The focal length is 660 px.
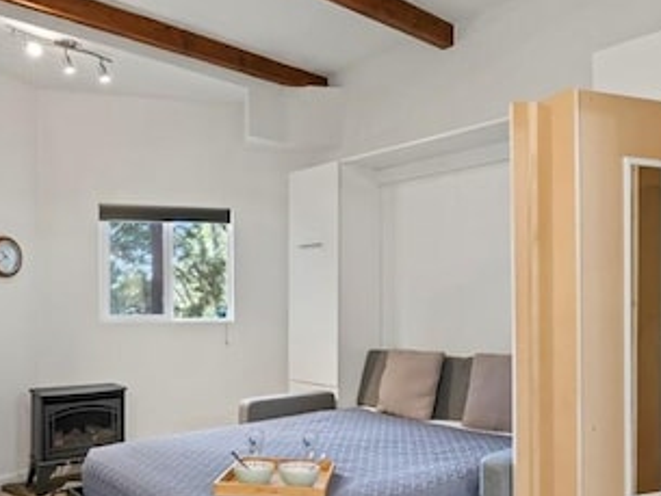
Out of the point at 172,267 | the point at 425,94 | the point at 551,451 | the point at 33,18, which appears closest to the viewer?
the point at 551,451

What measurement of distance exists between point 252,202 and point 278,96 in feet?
3.03

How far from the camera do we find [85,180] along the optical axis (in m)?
5.03

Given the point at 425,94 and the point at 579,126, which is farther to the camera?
the point at 425,94

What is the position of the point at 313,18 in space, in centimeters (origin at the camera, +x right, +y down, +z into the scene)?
(-11, -137, 409)

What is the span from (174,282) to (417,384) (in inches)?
87.8

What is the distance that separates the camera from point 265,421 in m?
3.93

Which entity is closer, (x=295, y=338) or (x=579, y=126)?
(x=579, y=126)

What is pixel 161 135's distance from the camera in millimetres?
5272

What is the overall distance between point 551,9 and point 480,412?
7.28ft

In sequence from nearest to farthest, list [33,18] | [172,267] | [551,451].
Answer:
[551,451] → [33,18] → [172,267]

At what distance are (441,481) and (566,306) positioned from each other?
2.85 feet

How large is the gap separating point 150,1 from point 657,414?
330 centimetres

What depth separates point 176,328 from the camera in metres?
5.18

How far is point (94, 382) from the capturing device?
193 inches

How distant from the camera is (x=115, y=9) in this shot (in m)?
3.90

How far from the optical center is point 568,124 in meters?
2.59

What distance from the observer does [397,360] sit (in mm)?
4258

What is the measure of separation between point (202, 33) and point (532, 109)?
2.38m

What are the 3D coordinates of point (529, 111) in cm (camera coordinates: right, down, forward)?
(80, -54, 272)

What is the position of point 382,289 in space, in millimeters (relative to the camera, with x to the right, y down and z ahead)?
(372, 311, 4746)

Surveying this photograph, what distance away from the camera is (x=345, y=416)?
13.1 feet
